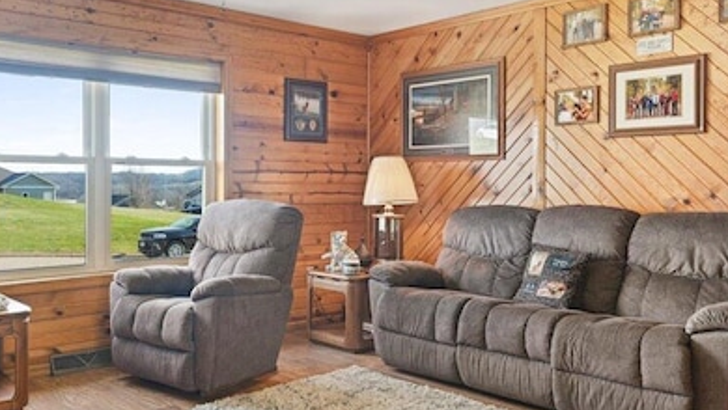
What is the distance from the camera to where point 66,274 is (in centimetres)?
415

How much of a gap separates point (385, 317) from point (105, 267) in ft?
6.05

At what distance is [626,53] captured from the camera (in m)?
4.40

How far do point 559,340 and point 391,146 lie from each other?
8.84ft

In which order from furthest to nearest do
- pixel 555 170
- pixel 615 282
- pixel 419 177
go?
pixel 419 177 > pixel 555 170 > pixel 615 282

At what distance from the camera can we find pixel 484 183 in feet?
16.9

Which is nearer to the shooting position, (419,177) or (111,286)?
(111,286)

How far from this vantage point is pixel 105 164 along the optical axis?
14.2 feet

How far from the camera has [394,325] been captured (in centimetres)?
416

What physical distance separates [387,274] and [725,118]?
6.81 feet

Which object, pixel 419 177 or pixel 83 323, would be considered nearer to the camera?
pixel 83 323

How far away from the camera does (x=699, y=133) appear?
13.5 feet

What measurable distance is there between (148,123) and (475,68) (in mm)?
2402

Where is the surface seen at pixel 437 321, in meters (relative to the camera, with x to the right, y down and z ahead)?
(0.40, 0.65, 3.94)

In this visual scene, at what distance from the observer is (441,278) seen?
14.8 ft

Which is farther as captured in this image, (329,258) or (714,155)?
(329,258)

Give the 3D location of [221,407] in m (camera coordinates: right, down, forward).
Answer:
(-0.72, 1.01, 3.41)

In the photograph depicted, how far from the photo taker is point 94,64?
4.18 meters

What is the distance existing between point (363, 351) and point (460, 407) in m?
1.27

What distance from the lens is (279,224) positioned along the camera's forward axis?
4.04 metres

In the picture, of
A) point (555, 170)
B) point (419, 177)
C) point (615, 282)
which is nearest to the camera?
point (615, 282)

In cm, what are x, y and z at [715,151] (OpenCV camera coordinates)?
(194, -30, 407)

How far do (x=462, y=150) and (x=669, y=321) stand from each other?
2.08 meters
